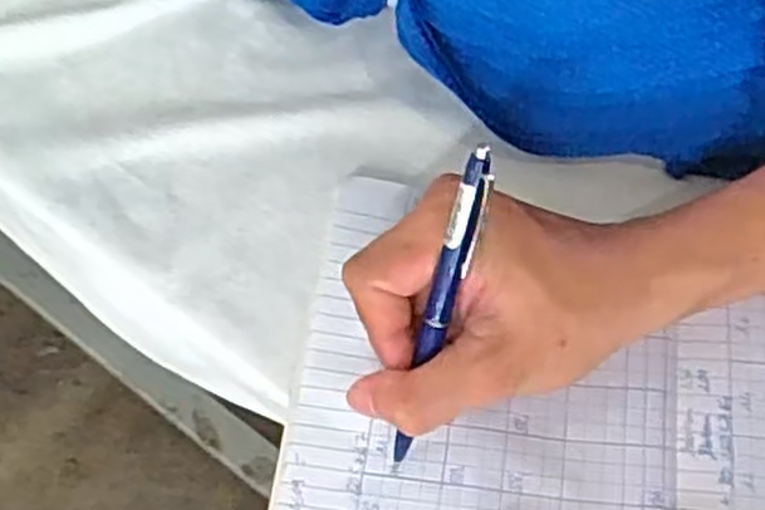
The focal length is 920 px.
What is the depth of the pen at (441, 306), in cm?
33.3
